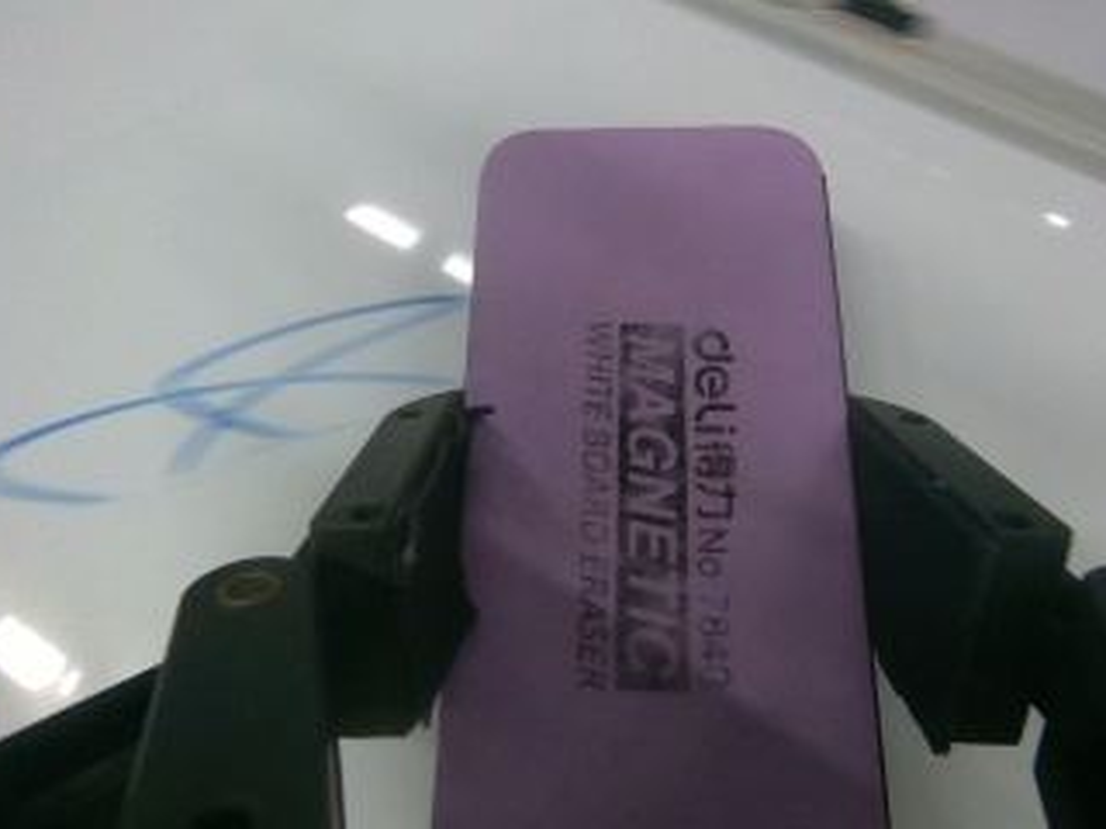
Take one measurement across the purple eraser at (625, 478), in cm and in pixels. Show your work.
Physical size ≈ 4.3 cm
Edges: (468, 478), (848, 478)
Size in pixels = 848 - 468 = 380 px
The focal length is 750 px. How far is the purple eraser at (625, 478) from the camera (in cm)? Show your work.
Distance from the camera = focal length × physical size / size in pixels = 750 × 4.3 / 380 = 8.5 cm
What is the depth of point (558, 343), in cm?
8.9
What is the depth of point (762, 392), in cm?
8.6
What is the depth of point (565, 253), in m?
0.092
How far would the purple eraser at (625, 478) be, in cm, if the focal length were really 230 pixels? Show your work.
Distance from the camera = focal length × physical size / size in pixels = 230 × 4.3 / 380 = 2.6 cm
